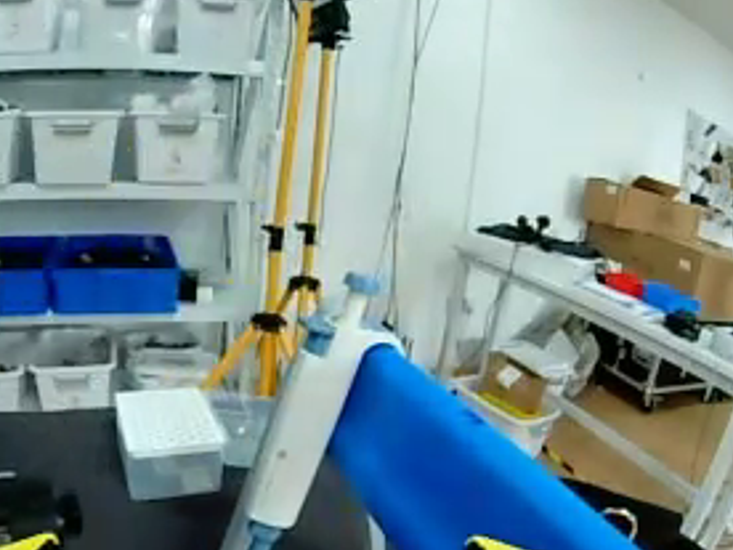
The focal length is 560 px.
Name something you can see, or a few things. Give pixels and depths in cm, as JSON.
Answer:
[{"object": "pipette", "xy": [298, 423], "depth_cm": 27.9}]

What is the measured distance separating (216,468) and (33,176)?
1.455 m

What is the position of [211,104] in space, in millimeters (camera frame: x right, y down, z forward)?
(-445, -519, 1584)

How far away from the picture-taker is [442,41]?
103.13 inches

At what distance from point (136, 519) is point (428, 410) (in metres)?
0.392

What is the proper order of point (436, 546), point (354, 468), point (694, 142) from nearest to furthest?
1. point (436, 546)
2. point (354, 468)
3. point (694, 142)

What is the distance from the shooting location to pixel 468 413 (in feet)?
0.756

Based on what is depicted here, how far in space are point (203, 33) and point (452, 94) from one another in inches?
56.39

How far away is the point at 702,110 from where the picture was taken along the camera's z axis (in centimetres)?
371.9

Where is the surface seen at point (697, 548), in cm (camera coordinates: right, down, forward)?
(99.5, 72.3, 127.0)

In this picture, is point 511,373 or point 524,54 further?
point 524,54

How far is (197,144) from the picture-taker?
1660mm

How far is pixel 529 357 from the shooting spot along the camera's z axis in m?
2.689

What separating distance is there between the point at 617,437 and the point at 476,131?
1625mm

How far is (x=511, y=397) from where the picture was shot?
7.102ft

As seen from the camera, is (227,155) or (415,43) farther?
(415,43)

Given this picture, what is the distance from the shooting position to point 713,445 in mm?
2554

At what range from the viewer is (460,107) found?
108.21 inches
